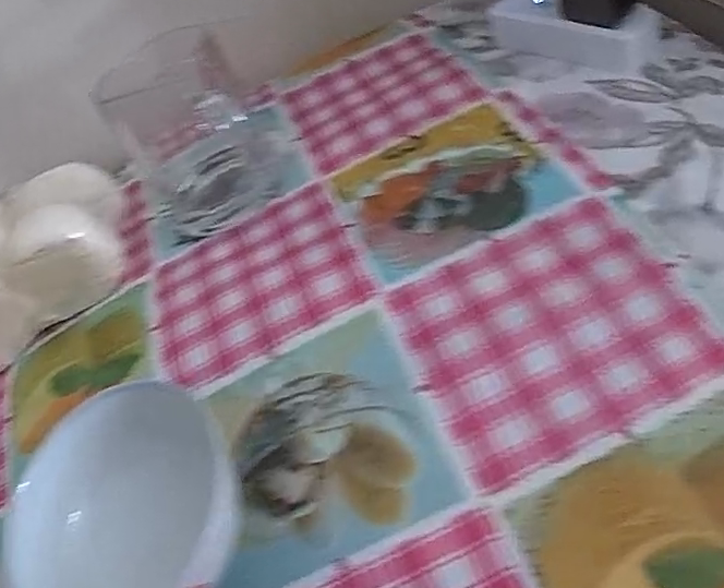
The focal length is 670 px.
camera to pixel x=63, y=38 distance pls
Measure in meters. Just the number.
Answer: 0.504
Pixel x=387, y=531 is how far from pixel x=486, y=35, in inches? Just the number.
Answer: 14.9
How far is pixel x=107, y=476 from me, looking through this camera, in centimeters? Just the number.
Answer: 27.8
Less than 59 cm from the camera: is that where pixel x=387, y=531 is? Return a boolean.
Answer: true
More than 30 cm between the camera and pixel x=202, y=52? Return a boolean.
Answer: true
